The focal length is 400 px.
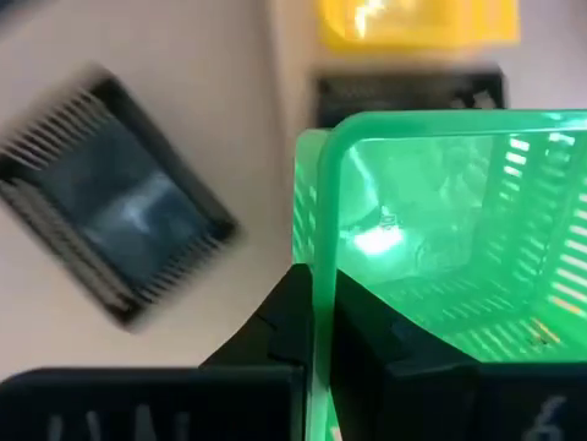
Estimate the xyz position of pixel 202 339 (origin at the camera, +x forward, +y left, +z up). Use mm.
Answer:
(344, 80, -104)

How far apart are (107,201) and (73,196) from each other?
24 mm

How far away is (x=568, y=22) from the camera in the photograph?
45.7 centimetres

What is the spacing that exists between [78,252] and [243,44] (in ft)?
0.749

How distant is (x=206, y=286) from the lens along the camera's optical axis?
0.346 meters

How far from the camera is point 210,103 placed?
13.76 inches

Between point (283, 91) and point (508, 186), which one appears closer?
point (508, 186)

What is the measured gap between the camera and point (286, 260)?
1.201ft

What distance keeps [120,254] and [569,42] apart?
1.741ft

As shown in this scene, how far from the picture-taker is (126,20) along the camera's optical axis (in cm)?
33.2

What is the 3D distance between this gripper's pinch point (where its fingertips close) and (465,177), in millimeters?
128

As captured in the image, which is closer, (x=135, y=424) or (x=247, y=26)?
(x=135, y=424)

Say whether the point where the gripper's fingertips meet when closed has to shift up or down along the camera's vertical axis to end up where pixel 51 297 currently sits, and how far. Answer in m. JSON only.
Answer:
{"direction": "down", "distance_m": 0.044}

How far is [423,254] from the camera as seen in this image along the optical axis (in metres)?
0.206

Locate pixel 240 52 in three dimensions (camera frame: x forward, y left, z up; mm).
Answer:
(357, 48, 153)

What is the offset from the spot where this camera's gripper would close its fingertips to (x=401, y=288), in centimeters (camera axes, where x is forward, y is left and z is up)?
(9.2, -4.7, -1.6)

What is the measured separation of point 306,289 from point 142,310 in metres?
0.269

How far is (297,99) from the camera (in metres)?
0.328

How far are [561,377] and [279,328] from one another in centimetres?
4.2

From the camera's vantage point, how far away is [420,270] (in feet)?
0.678

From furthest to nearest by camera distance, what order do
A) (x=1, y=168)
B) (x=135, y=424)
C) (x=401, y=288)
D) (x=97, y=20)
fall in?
(x=97, y=20), (x=1, y=168), (x=401, y=288), (x=135, y=424)

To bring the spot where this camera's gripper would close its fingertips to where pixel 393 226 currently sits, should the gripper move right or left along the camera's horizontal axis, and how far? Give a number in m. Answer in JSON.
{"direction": "right", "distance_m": 0.041}

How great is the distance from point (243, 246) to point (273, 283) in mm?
43

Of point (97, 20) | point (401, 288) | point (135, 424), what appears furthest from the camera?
point (97, 20)

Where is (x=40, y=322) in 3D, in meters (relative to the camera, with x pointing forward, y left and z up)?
(0.311, 0.202, -0.082)

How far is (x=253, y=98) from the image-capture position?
0.360 metres
